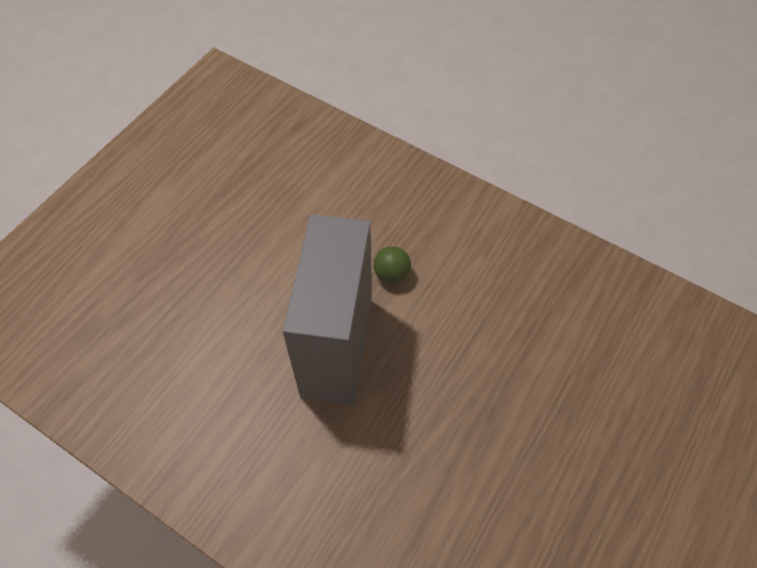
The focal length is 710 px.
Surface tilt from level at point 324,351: 90°
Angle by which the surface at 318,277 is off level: 0°
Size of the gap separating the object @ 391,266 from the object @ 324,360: 2.7 cm
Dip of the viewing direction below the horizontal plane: 60°
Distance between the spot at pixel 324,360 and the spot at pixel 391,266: 22.6 cm
